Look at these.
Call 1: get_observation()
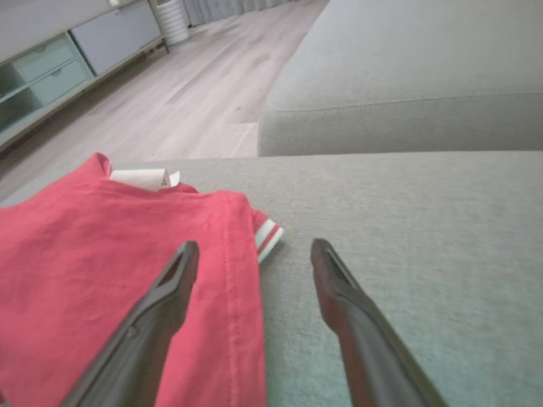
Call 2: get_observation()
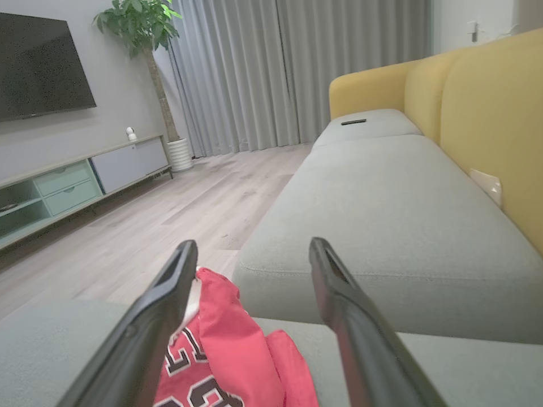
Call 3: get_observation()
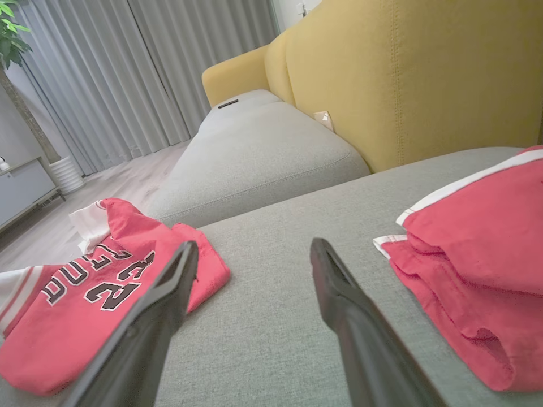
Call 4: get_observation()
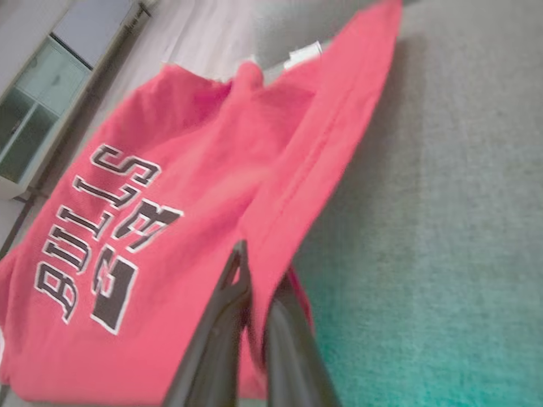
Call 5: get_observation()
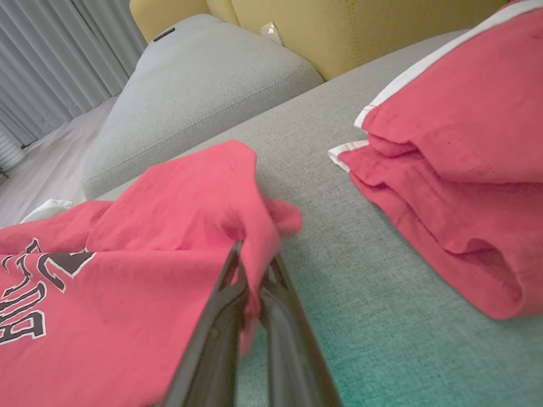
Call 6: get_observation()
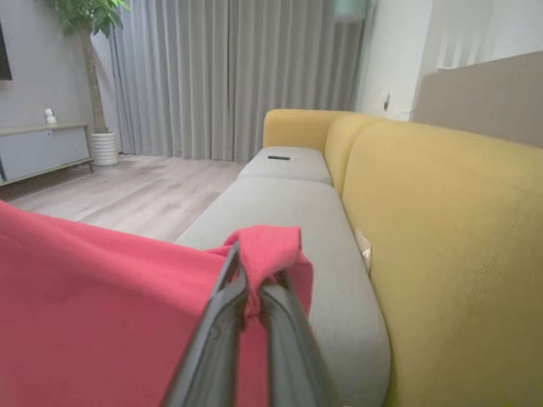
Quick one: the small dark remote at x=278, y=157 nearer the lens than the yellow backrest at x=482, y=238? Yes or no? no
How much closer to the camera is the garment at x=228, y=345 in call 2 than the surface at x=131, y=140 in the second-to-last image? 280 mm
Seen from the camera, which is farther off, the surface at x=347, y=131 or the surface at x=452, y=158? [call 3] the surface at x=347, y=131
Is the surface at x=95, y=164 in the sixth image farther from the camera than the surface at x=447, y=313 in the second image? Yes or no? yes
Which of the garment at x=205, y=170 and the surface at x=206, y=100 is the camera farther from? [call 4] the surface at x=206, y=100
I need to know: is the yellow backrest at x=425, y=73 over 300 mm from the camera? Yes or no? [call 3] yes
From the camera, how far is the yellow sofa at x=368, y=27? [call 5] 470 mm
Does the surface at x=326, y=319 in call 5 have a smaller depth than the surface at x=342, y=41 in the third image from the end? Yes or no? yes
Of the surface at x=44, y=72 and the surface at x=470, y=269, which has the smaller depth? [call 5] the surface at x=470, y=269
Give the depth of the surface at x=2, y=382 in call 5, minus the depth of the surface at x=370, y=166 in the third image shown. -522 mm
